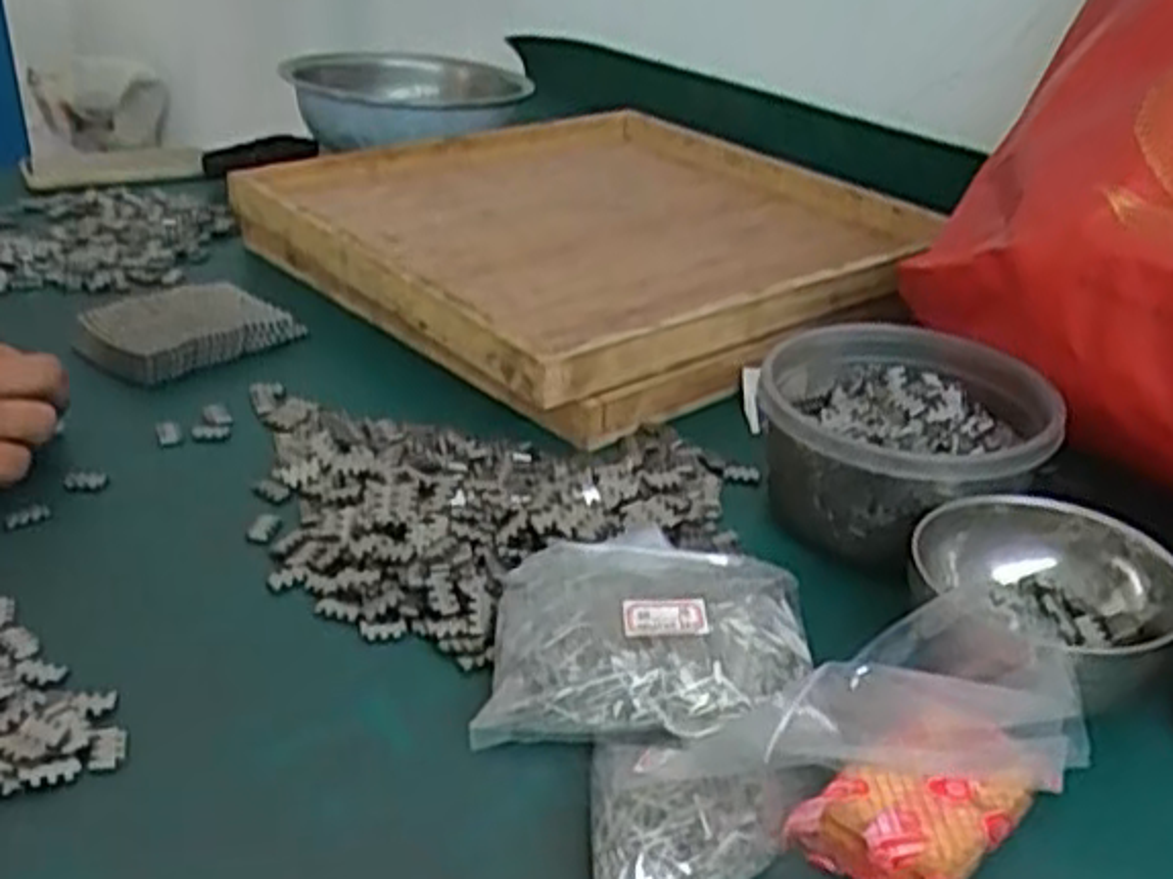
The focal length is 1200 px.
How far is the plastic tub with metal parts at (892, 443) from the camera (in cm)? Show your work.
Endpoints: (761, 432), (1066, 432)
Real size ≈ 15.5 cm
Size in pixels = 1066 − 761 = 305 px
Distance from the camera = focal length × real size / size in pixels = 1200 × 15.5 / 305 = 61.0 cm
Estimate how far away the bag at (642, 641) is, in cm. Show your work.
Endpoints: (493, 654), (806, 632)
Real size ≈ 13.1 cm
Size in pixels = √((806 − 493)² + (654 − 632)²) = 314 px
Distance from the camera = focal length × real size / size in pixels = 1200 × 13.1 / 314 = 50.1 cm
